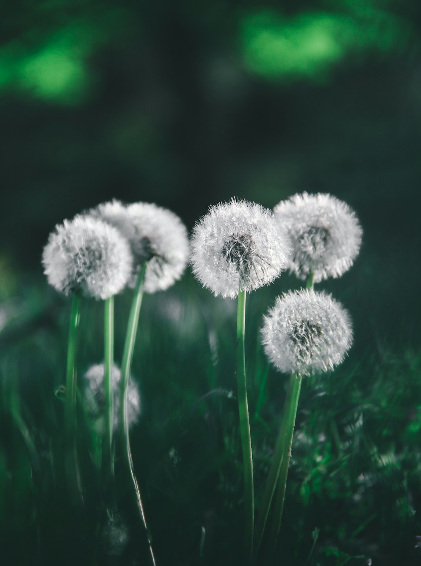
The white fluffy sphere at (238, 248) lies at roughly 33.5cm from the camera.
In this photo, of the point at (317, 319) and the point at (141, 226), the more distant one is the point at (141, 226).
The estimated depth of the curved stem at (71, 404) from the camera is 35.5cm.
